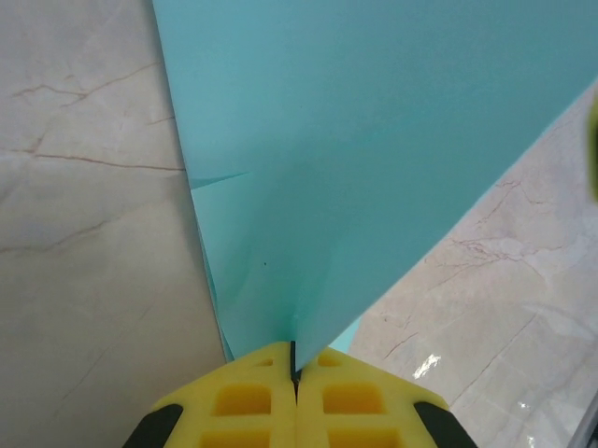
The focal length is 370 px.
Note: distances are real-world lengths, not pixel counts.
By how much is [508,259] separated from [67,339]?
17.8 cm

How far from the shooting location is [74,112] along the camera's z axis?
7.0 centimetres

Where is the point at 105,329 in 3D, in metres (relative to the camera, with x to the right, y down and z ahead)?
(-0.038, 0.021, 0.073)

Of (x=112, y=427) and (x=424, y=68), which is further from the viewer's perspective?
(x=424, y=68)

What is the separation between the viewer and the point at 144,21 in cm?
7.7

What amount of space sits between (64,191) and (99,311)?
0.024 metres

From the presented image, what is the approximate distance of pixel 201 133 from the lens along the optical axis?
3.32 inches

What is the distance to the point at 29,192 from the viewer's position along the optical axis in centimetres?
6.6

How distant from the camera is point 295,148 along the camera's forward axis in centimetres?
9.8

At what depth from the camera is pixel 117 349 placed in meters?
0.074

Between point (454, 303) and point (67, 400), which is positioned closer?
point (67, 400)

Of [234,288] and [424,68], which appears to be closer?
[234,288]

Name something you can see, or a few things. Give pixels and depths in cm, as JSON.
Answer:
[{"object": "paper", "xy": [374, 140], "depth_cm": 10.9}]

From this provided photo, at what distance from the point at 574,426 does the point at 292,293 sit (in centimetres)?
23.2

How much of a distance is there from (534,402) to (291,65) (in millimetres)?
206

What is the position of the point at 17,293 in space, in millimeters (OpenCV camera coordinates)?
(-49, 12, 65)

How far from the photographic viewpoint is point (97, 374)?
7.2 centimetres

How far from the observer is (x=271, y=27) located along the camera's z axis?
0.095 meters
